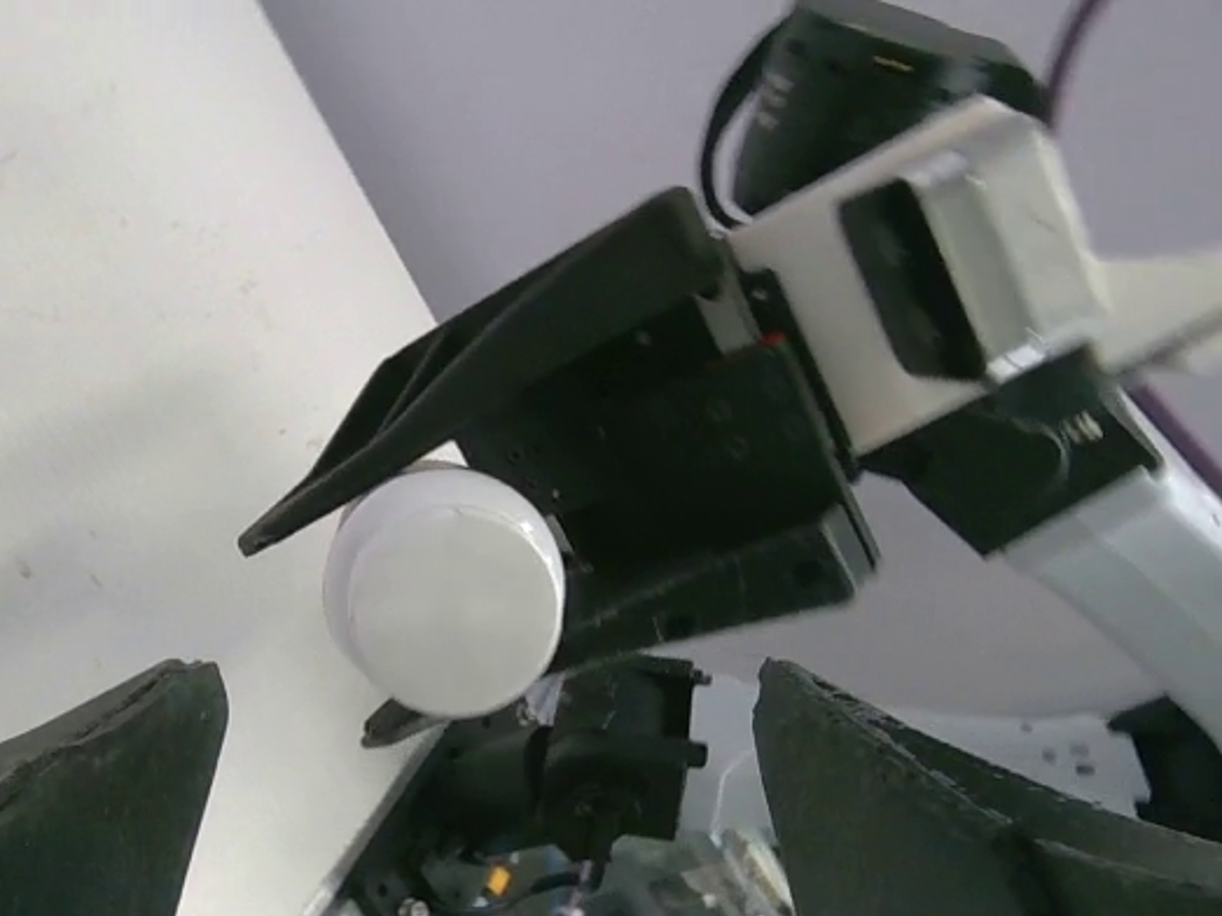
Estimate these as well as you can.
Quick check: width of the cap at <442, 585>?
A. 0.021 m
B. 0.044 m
B
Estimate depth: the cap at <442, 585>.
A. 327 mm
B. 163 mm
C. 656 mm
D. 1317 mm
B
